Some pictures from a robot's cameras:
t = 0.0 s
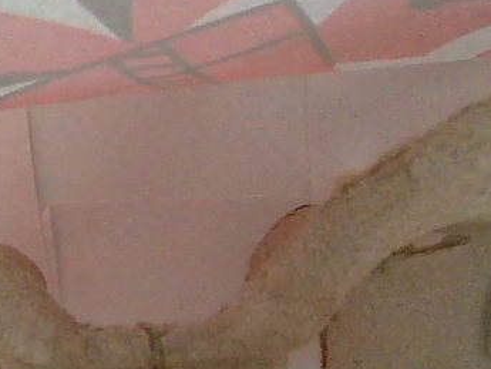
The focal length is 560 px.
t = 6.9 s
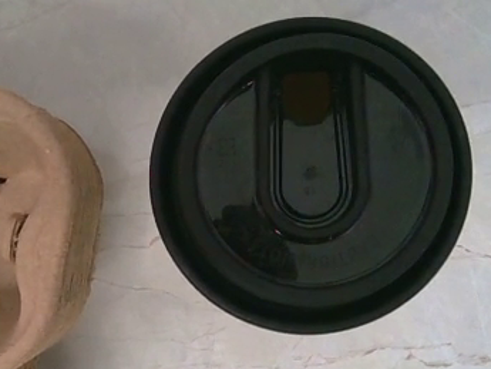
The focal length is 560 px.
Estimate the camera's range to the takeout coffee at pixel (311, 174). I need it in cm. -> ~15.4 centimetres
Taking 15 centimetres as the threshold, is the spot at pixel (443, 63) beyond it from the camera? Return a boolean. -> true
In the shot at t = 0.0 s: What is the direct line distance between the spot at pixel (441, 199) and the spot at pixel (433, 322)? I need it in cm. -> ~3.8 centimetres
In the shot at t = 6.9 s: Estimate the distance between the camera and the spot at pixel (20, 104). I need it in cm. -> ~18.4 centimetres
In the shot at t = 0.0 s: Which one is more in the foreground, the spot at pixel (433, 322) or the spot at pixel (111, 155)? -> the spot at pixel (433, 322)
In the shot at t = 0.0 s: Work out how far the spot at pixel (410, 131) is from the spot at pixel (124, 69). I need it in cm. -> ~6.5 centimetres
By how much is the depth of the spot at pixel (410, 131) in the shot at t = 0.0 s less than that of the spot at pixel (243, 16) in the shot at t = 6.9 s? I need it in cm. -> 14.5 centimetres
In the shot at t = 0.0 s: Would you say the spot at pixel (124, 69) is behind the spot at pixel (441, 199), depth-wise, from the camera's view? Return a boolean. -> true
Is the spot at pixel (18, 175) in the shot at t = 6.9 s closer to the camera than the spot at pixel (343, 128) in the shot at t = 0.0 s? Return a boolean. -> false
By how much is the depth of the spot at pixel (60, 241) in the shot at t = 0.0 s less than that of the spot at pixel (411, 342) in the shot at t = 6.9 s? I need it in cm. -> 12.9 centimetres
